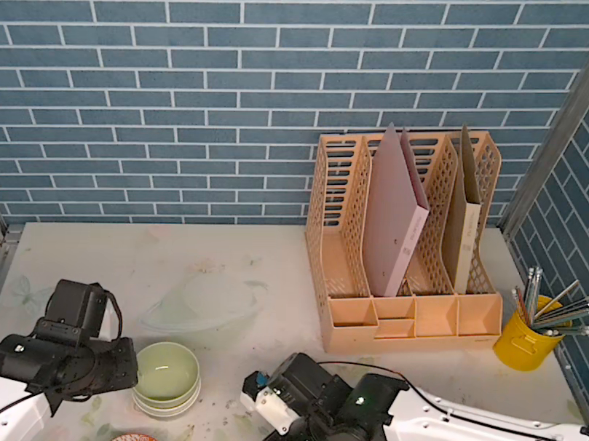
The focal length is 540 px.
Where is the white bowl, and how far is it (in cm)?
(178, 414), 87.4 cm
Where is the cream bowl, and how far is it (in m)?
(182, 403), 0.866 m
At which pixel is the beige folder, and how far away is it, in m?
(461, 231), 0.903 m
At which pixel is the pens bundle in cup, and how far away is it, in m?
(558, 316), 0.956 m
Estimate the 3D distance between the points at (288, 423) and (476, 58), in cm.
72.5
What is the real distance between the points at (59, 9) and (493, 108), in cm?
81.5
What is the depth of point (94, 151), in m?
1.11
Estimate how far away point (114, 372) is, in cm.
70.4
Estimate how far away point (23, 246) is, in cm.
121.0
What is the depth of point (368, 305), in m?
1.00
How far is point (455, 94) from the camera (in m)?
1.01
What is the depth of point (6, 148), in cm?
110.4
